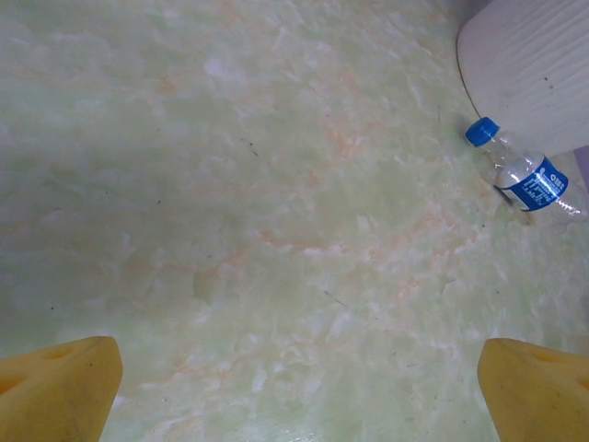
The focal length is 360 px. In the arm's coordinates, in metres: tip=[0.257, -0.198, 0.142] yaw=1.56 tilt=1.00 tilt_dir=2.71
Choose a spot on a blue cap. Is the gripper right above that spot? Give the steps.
Blue cap: at (483, 129)
Going straight down, the gripper lands at: (173, 345)
Offset right in the image ≈ 0.293 m
Offset up in the image ≈ 0.230 m
Image right, in the arm's axes = (cos(yaw), sin(yaw)) = (cos(1.56), sin(1.56)) = (0.011, 1.000)
Image up, in the arm's axes = (-sin(yaw), cos(yaw)) = (-1.000, 0.011)
Move = offset right · image right + offset up · image up = 0.293 · (0.011, 1.000) + 0.230 · (-1.000, 0.011) = (-0.227, 0.296) m
Target = tip + move = (0.257, -0.198) + (-0.227, 0.296) = (0.030, 0.098) m
Length of the move = √((-0.227)² + 0.296²) = 0.373 m
Lined up (within 0.02 m)? 0.373 ≥ 0.02, so no
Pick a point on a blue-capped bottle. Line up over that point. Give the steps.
Blue-capped bottle: at (538, 189)
Going straight down, the gripper lands at: (173, 345)
Offset right in the image ≈ 0.352 m
Offset up in the image ≈ 0.168 m
Image right, in the arm's axes = (cos(yaw), sin(yaw)) = (cos(1.56), sin(1.56)) = (0.011, 1.000)
Image up, in the arm's axes = (-sin(yaw), cos(yaw)) = (-1.000, 0.011)
Move = offset right · image right + offset up · image up = 0.352 · (0.011, 1.000) + 0.168 · (-1.000, 0.011) = (-0.164, 0.354) m
Target = tip + move = (0.257, -0.198) + (-0.164, 0.354) = (0.093, 0.156) m
Length of the move = √((-0.164)² + 0.354²) = 0.390 m
Lined up before the move (within 0.02 m)? 0.390 ≥ 0.02, so no
